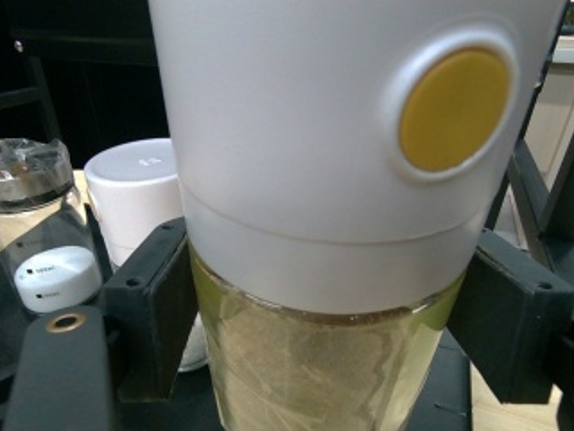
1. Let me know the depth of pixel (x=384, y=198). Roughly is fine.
From the lens, pixel (x=384, y=198) is about 4 centimetres away.
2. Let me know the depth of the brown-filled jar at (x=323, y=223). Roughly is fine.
From the lens, the brown-filled jar at (x=323, y=223) is about 4 centimetres away.
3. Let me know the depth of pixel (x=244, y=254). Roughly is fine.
From the lens, pixel (x=244, y=254) is about 5 centimetres away.
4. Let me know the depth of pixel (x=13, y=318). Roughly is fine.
From the lens, pixel (x=13, y=318) is about 27 centimetres away.
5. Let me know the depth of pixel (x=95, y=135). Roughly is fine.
From the lens, pixel (x=95, y=135) is about 135 centimetres away.
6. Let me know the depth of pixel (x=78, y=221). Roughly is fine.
From the lens, pixel (x=78, y=221) is about 26 centimetres away.
